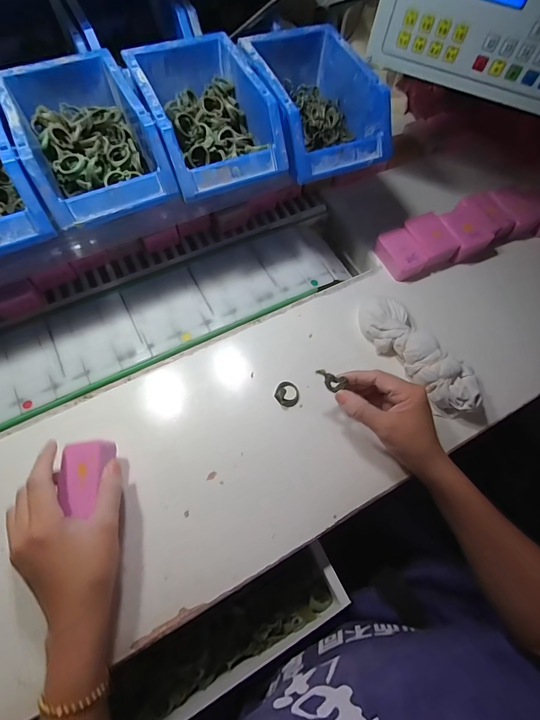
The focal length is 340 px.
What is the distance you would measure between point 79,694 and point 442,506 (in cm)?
35.6

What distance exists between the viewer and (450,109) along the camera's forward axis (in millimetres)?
604

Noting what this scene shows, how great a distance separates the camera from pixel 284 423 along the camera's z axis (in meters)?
0.40

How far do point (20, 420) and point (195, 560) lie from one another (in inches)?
9.73

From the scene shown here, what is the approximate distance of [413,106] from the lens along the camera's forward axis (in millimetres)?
649

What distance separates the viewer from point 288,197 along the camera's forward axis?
544mm

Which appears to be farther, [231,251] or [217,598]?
[231,251]

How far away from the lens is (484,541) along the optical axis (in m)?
0.35

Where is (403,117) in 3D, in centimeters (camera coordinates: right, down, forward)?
(26.3, -47.8, 67.5)

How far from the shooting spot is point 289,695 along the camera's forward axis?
10.65 inches

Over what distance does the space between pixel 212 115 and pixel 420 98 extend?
1.529 feet

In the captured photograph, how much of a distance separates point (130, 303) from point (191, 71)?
0.29 meters

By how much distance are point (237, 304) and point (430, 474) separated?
302 millimetres

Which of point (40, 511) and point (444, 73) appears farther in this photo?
point (444, 73)

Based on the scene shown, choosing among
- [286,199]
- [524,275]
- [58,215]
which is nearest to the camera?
[58,215]

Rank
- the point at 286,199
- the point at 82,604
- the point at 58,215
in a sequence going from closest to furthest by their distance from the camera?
the point at 82,604, the point at 58,215, the point at 286,199

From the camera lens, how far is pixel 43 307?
445 millimetres

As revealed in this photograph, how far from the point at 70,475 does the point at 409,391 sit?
13.54 inches

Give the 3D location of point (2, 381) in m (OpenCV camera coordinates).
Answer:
(-0.309, 0.025, 0.398)

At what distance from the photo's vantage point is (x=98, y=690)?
0.874 ft

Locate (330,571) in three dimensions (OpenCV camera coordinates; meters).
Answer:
(0.068, 0.237, 0.382)

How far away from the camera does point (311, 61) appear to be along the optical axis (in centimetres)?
44.5

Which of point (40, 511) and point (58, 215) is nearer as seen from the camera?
point (40, 511)
